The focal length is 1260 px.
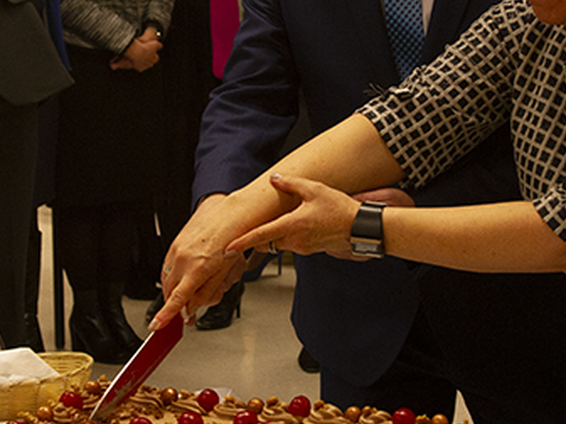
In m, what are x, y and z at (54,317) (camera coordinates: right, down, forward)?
(-0.82, 0.38, 4.57)

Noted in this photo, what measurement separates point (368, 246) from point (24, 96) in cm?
197

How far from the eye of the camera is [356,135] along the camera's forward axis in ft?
5.36

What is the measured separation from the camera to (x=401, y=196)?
1606 mm

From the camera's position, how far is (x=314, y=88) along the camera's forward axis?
1886mm

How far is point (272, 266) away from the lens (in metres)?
5.74

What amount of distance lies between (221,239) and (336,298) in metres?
0.41

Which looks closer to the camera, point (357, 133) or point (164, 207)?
point (357, 133)

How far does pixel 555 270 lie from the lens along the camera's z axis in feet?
4.71

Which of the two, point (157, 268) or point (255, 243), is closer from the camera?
point (255, 243)

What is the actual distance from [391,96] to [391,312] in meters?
0.34

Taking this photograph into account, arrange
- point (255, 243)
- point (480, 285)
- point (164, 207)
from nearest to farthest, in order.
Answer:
point (255, 243) < point (480, 285) < point (164, 207)

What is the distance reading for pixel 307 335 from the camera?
6.38 feet

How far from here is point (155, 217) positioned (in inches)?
210

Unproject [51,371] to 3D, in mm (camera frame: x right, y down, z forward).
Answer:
(-337, 231, 1848)

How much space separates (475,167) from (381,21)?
0.25 meters

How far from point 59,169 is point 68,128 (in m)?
0.14

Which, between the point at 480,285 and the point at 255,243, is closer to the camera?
the point at 255,243

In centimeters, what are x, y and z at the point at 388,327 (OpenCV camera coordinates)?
(15, 16, 182)

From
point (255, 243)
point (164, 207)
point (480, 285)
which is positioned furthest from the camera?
point (164, 207)

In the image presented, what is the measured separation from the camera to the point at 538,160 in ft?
5.17

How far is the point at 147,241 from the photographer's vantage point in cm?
481

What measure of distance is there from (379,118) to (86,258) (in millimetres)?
2743
